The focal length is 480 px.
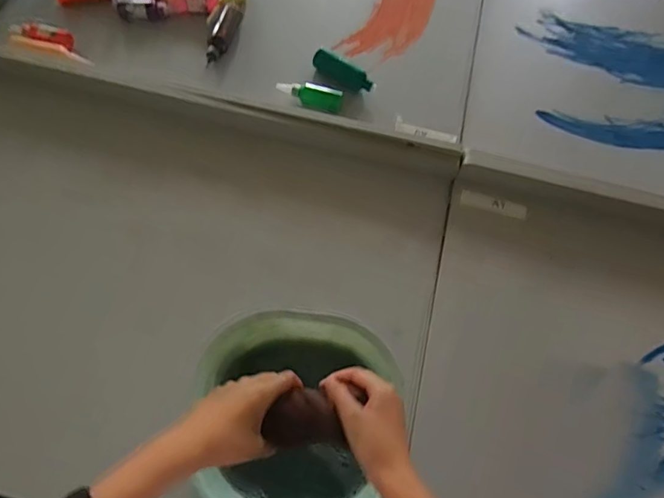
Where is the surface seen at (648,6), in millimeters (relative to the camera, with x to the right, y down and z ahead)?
(660, -505, 1058)

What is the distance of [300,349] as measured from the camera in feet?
1.941

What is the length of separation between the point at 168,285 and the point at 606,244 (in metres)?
0.910

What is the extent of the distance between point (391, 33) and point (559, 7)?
1.214 ft

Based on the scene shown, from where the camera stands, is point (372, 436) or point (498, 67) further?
point (498, 67)

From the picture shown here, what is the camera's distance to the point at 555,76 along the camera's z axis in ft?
3.062

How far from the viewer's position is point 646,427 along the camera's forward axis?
0.626 metres

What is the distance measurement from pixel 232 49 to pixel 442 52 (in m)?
0.389

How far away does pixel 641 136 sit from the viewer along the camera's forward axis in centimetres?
86.5

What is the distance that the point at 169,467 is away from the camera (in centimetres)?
35.4

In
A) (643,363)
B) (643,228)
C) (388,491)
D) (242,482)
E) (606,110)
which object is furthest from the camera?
(606,110)

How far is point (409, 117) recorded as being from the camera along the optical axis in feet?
2.837

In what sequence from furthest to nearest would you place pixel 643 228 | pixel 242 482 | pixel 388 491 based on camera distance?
pixel 643 228 > pixel 242 482 > pixel 388 491

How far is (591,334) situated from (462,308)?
0.292m

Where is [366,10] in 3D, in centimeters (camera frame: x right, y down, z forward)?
(6.6, -47.1, 97.9)

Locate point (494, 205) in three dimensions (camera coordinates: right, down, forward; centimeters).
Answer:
(25.4, -6.7, 77.0)

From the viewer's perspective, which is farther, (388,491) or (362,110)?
(362,110)

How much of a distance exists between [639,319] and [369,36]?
0.687 m

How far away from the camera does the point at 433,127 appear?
0.852 meters

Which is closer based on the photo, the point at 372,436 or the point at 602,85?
the point at 372,436

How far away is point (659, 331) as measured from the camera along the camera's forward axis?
0.764 m

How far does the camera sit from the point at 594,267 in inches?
33.37

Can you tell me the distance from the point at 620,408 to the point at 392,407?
40.3cm
